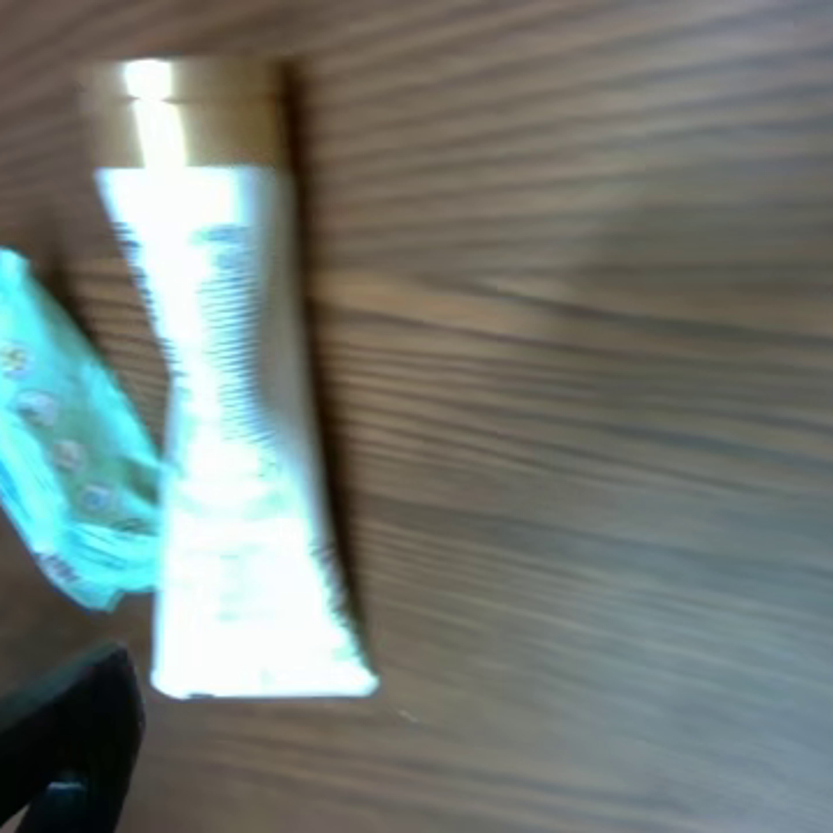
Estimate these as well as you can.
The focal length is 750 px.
(1) how far forward must the claw go to be level with the green packet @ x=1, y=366
Solution: Approx. 0.165 m.
(2) lateral offset of the green packet from the gripper fingers?
Solution: Close to 0.168 m to the left.
